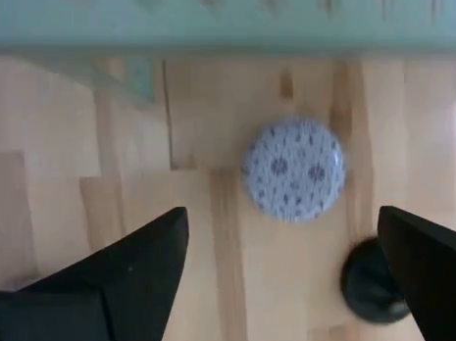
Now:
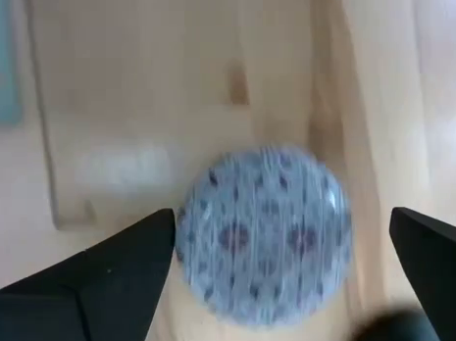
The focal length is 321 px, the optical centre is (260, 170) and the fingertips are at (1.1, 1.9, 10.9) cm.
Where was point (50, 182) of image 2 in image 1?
[169, 140]
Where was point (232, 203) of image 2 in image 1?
[281, 147]
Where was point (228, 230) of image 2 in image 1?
[277, 161]
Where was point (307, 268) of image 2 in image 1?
[317, 190]
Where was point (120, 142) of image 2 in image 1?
[211, 115]
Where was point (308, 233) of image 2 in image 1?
[320, 170]
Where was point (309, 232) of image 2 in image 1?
[321, 170]
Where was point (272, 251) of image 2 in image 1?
[299, 177]
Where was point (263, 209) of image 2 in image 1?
[297, 153]
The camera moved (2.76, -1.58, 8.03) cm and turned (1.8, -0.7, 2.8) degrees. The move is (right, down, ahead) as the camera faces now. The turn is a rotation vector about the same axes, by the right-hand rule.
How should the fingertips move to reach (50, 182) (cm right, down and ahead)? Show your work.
Match in image 1: (169, 140)
Lens distortion: small
With the camera's turn undone = (169, 140) rotated by (-1.8, 0.7, -2.8) degrees = (172, 155)
Parallax in x = 172 − 50 = 122 px
Pixels from centre = 172 − 260 = -88 px
Depth = (focal length × move right − pixels from centre × move ahead) / parallax = (321 × 2.76 − (-88) × 8.03) / 122 = (885.96 − (-706.64)) / 122 = 1592.6 / 122 = 13.1 cm
Right of the camera = (x − centre x) × depth / focal length = (50 − 260) × 13.1 / 321 = -8.6 cm
Down from the camera = (y − centre y) × depth / focal length = (182 − 170) × 13.1 / 321 = 0.5 cm
Offset = (right, down, depth) − fingertips = (-8.6, 0.5, 13.1) − (1.1, 1.9, 10.9) = (-9.7, -1.4, 2.2) cm
If I closed now, would that point be between the fingertips? no
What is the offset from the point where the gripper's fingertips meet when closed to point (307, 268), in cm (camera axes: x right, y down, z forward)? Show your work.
Match in image 1: (317, 190)
Lens distortion: small
With the camera's turn undone = (317, 190) rotated by (-1.8, 0.7, -2.8) degrees = (322, 197)
Parallax in y = 197 − 268 = -71 px
Pixels from centre = 197 − 170 = 27 px
Depth = (focal length × move down − pixels from centre × move ahead) / parallax = (321 × (-1.58) − 27 × 8.03) / (-71) = (-507.18 − 216.81) / (-71) = -723.99 / (-71) = 10.2 cm
Right of the camera = (x − centre x) × depth / focal length = (307 − 260) × 10.2 / 321 = 1.5 cm
Down from the camera = (y − centre y) × depth / focal length = (268 − 170) × 10.2 / 321 = 3.1 cm
Offset = (right, down, depth) − fingertips = (1.5, 3.1, 10.2) − (1.1, 1.9, 10.9) = (0.4, 1.2, -0.7) cm
If I closed now, would that point be between the fingertips? yes
